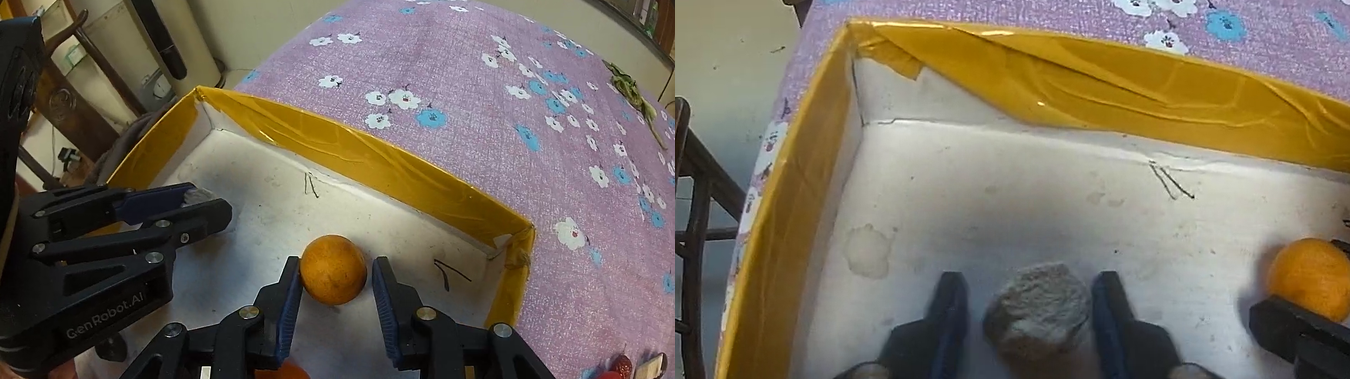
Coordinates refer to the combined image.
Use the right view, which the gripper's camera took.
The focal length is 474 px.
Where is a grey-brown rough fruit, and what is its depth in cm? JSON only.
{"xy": [1036, 316], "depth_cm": 11.0}
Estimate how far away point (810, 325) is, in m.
0.12
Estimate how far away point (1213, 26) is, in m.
0.21
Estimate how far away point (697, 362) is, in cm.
43.1
